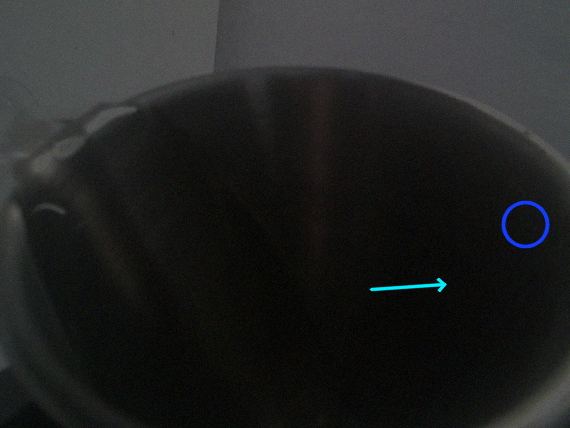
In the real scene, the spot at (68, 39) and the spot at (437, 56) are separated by 0.45 metres, point to point.
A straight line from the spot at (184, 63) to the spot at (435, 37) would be 0.35 metres long.
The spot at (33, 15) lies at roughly 0.38 metres from the camera.
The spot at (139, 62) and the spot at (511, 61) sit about 0.45 metres from each other.
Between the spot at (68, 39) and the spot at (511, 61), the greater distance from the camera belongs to the spot at (511, 61).
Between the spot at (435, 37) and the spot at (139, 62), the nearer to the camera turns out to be the spot at (139, 62).
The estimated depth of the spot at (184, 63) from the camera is 0.62 metres.
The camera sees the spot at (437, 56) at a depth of 0.60 metres.
